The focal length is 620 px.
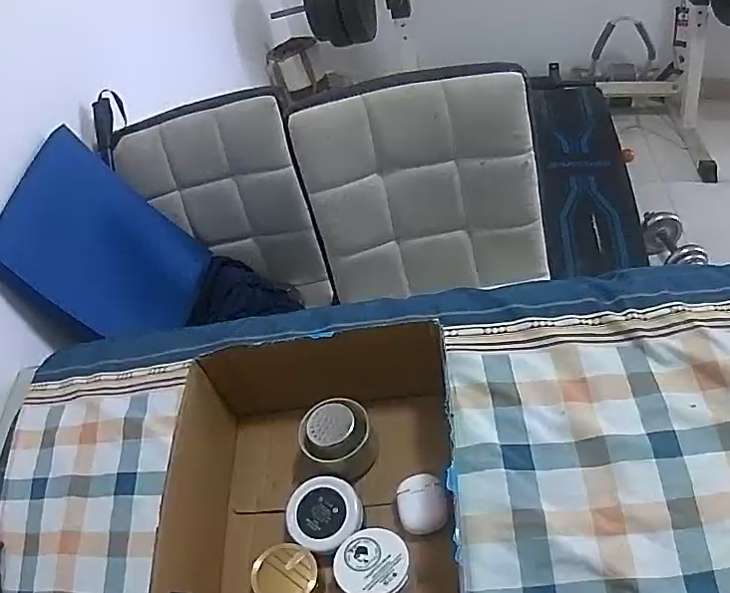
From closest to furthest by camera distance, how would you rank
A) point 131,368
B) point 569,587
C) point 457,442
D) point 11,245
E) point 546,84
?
point 569,587, point 457,442, point 131,368, point 11,245, point 546,84

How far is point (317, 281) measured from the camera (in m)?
1.28

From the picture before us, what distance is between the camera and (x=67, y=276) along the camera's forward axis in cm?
97.1

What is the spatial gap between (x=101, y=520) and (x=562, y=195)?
58.60 inches

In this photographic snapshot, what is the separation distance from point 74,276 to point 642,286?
88.2 centimetres

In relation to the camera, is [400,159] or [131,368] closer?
[131,368]

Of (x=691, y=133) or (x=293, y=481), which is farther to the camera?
(x=691, y=133)

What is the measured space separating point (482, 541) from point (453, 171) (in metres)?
0.67

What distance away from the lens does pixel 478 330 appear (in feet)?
2.23

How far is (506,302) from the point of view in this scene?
0.69m

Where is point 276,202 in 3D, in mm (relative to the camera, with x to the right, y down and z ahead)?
(-173, -185, 1183)

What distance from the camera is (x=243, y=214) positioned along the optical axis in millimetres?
1224

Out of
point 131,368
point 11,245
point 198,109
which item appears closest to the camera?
point 131,368

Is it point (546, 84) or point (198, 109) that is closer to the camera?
point (198, 109)

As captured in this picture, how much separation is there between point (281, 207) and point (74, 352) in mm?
497

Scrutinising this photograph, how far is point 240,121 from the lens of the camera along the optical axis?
43.23 inches

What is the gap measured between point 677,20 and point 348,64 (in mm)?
1207

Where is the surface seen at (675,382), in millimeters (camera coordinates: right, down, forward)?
(318, 80, 571)

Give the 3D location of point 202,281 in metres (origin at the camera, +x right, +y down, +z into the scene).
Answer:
(-0.331, -0.039, 1.232)

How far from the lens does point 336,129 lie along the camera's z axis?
0.98 meters

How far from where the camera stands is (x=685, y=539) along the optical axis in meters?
0.46

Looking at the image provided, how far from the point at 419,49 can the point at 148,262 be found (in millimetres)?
1509

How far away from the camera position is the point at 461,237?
1106 millimetres
